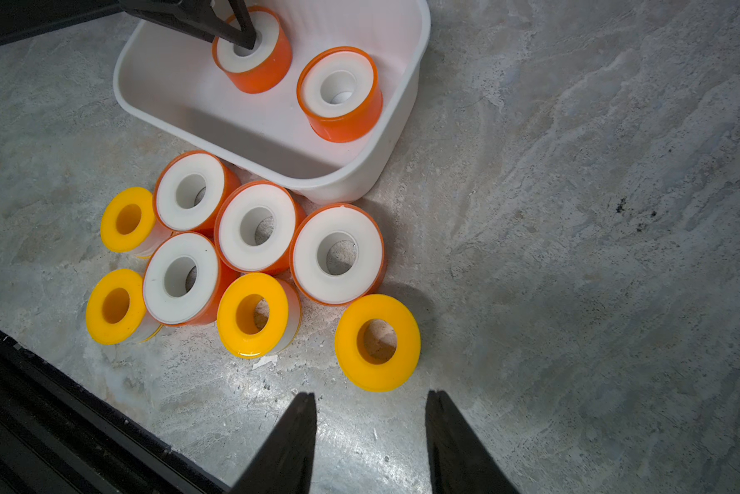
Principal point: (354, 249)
Estimate the sealing tape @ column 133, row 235's position minus the fingertip point, component-wise along the camera axes x right, y down, z forward, in cm. (-20.1, -6.0, 14.8)
From the spot where the gripper fingertips meet, where is the yellow roll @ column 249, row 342? I want three numbers in cm, along the camera axes x right, y down, z forward. (-8.2, 1.3, 10.6)
